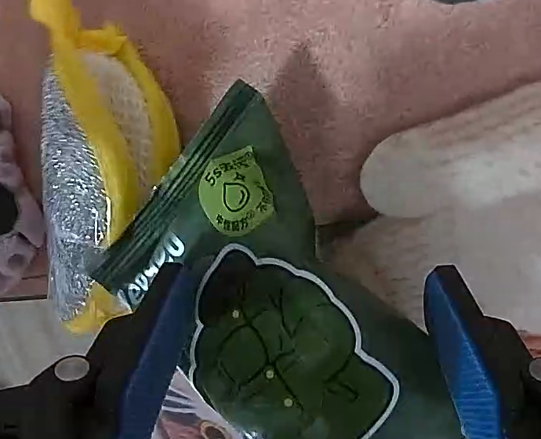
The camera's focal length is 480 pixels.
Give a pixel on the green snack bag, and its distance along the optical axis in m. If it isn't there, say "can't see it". <302, 347>, 0.112 metres
